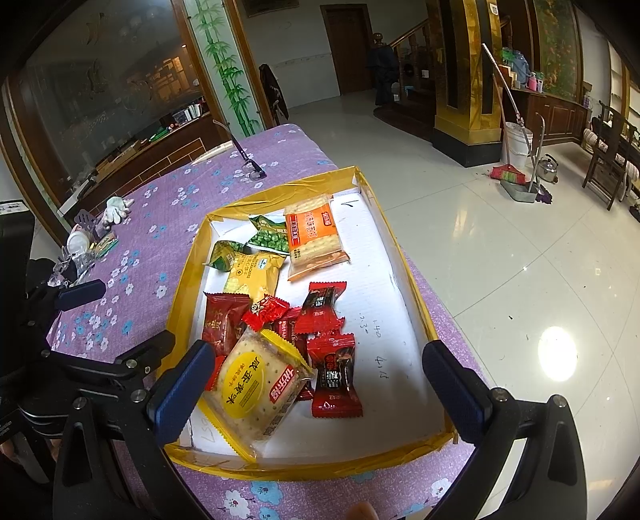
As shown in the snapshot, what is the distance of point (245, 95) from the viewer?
3.636ft

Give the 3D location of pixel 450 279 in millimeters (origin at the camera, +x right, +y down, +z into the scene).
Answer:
(649, 47, 1092)

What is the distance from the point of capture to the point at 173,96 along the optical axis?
957 millimetres

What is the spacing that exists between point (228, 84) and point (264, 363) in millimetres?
1471

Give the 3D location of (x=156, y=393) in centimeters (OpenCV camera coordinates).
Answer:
(-5.6, 4.3, 6.3)

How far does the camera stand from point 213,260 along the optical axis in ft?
0.897

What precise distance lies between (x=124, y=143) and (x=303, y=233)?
5.160 feet

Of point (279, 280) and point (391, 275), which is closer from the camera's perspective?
point (391, 275)

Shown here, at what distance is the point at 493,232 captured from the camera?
3.940 feet

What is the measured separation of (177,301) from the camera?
0.238 meters

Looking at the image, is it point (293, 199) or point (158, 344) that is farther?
point (293, 199)

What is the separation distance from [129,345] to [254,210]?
27.3 cm

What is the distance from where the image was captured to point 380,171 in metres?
1.814

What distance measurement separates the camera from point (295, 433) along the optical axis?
15.9cm

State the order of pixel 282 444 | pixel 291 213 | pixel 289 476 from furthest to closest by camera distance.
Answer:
pixel 291 213, pixel 282 444, pixel 289 476

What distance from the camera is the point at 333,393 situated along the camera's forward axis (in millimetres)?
166

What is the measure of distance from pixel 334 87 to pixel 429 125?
280.4 cm

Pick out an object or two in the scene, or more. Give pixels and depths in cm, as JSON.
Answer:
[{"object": "orange pack", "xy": [314, 238], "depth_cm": 26.6}, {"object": "tray", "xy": [182, 287], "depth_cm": 25.3}, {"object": "red candy", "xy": [333, 371], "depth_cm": 17.0}, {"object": "big cracker pack", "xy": [256, 389], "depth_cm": 16.6}]
